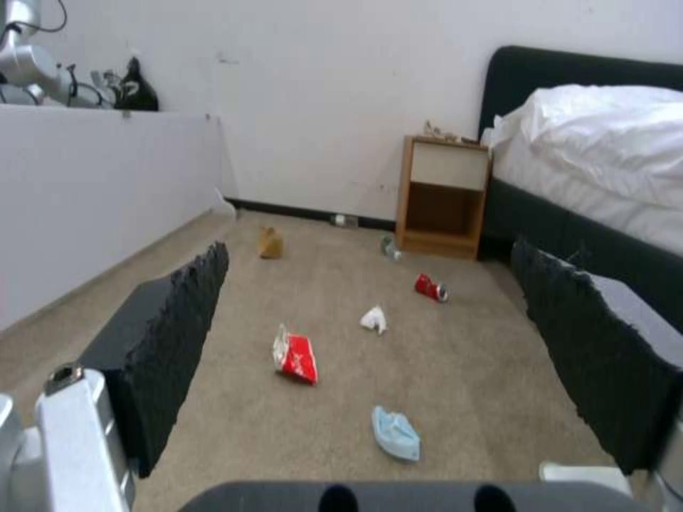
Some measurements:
**Question:** Point to the mask.
**Answer:** (395,433)

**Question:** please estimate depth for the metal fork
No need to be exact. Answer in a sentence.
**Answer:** No metal fork in view, so I can't say.

**Question:** Please compare the spot at (261,118) and the spot at (350,314) and say which is nearer to the camera. Answer in a sentence.
**Answer:** Depth-wise, of the spot at (261,118) and the spot at (350,314), the nearer is the spot at (350,314).

